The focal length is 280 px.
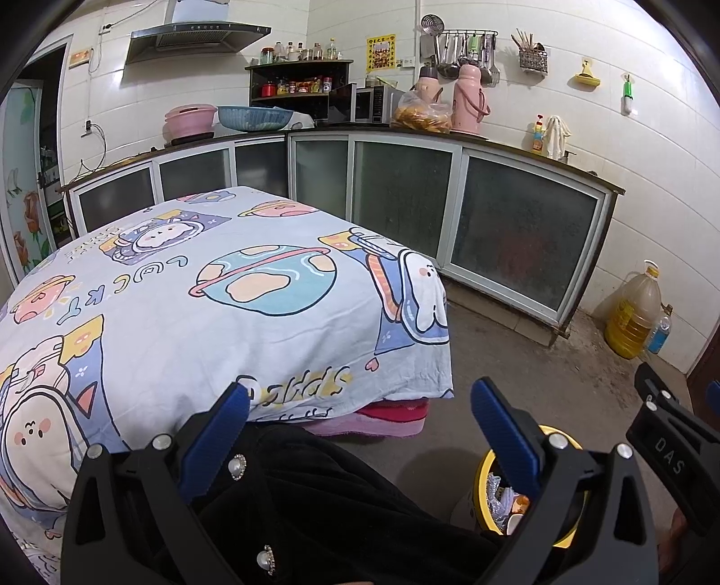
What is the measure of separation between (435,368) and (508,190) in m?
0.835

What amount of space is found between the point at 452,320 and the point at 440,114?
917mm

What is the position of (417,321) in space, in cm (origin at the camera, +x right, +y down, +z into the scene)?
(8.3, 2.1, 39.5)

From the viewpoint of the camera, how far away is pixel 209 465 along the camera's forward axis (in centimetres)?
6.6

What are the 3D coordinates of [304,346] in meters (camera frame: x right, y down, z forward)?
(-0.055, 0.040, 0.270)

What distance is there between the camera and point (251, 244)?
0.393 m

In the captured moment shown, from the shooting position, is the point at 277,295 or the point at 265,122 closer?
the point at 277,295

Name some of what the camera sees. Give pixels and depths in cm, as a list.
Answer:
- cartoon cloth (202, 293): 27.2 cm

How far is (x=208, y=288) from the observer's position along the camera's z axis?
28.0cm

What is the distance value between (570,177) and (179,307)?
1.102 m

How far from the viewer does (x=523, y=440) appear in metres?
0.067

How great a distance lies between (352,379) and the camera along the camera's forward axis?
352mm

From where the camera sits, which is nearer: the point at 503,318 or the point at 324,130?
the point at 503,318

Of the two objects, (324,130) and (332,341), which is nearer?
(332,341)

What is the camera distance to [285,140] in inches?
59.35

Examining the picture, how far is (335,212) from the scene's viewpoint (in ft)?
5.054

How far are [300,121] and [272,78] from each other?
52.0 centimetres

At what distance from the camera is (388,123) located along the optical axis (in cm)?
129.1
